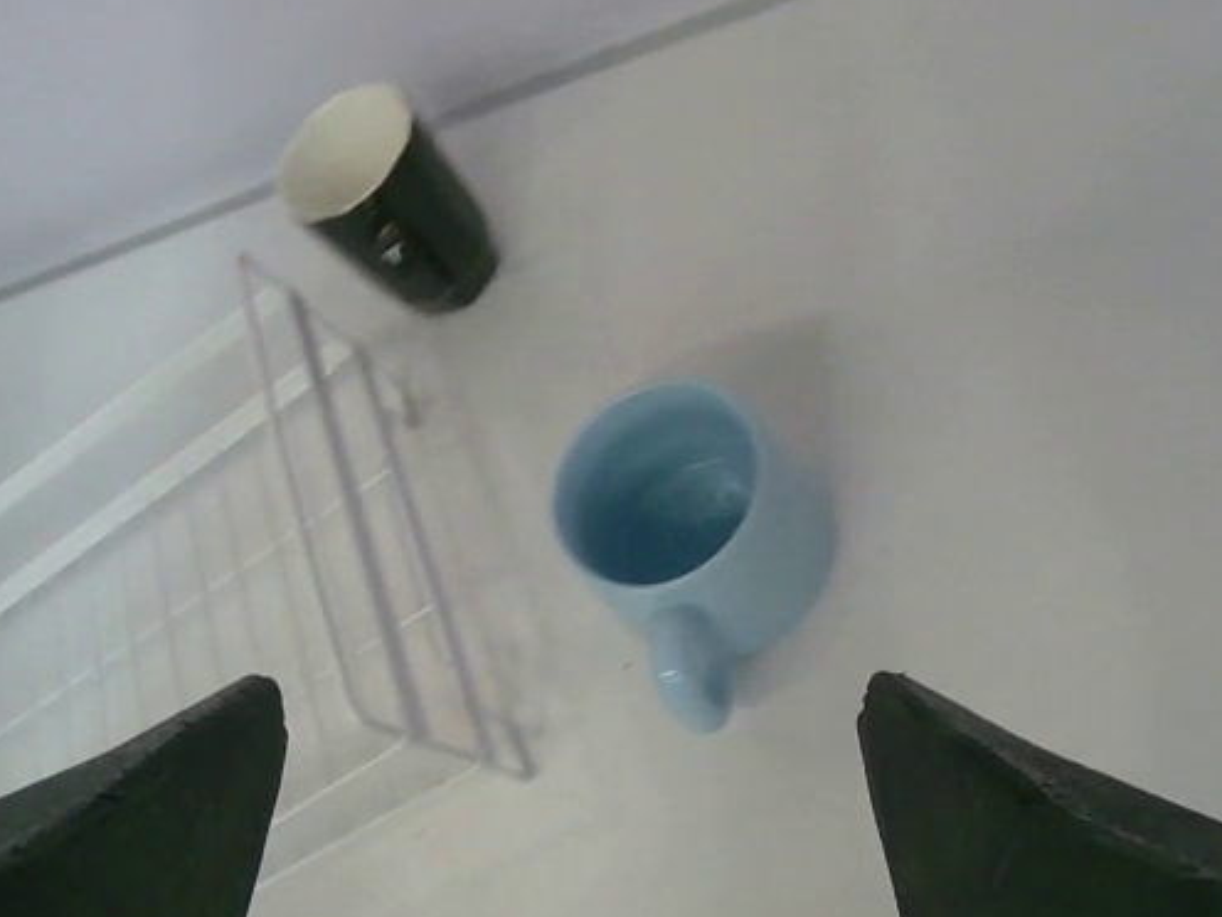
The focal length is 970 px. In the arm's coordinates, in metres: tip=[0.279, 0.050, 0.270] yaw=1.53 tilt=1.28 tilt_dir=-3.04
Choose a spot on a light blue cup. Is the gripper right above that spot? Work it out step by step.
Light blue cup: at (691, 521)
Spot straight below the gripper: (870, 830)
Gap right in the picture: about -0.067 m
Gap up in the picture: about 0.142 m
Picture right, in the arm's axes = (cos(yaw), sin(yaw)) = (cos(1.53), sin(1.53)) = (0.041, 0.999)
Picture up, in the arm's axes = (-sin(yaw), cos(yaw)) = (-0.999, 0.041)
Move = gap right * picture right + gap up * picture up = -0.067 * (0.041, 0.999) + 0.142 * (-0.999, 0.041) = (-0.145, -0.061) m
New position = tip + move = (0.279, 0.050) + (-0.145, -0.061) = (0.134, -0.011) m
Distance to move = sqrt((-0.145)^2 + (-0.061)^2) = 0.157 m
Lined up (within 0.02 m)? 0.157 >= 0.02, so no
